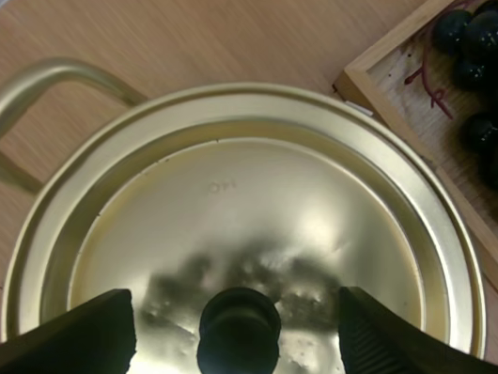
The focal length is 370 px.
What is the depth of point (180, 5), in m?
0.201
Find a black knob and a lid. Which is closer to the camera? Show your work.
Black knob: pixel (240, 328), depth: about 10.0 cm
Lid: pixel (272, 190), depth: about 13.4 cm
Depths: 10.0 < 13.4
Answer: black knob
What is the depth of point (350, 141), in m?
0.131
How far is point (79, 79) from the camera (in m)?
0.117
